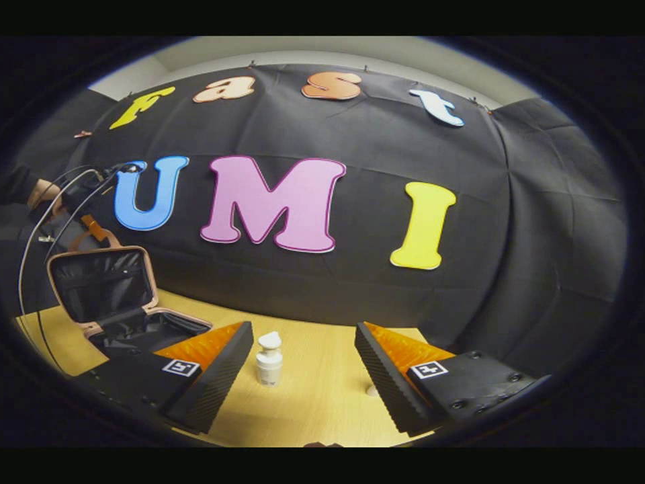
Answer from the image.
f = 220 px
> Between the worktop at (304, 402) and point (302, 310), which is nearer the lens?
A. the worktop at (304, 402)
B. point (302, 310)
A
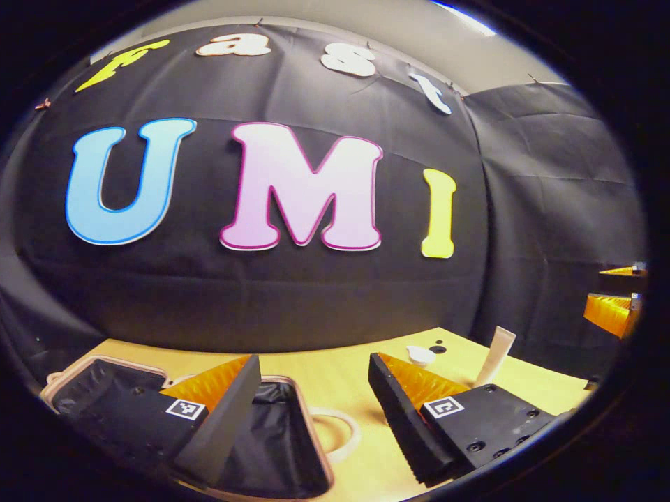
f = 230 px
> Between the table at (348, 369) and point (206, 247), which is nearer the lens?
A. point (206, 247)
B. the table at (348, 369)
A
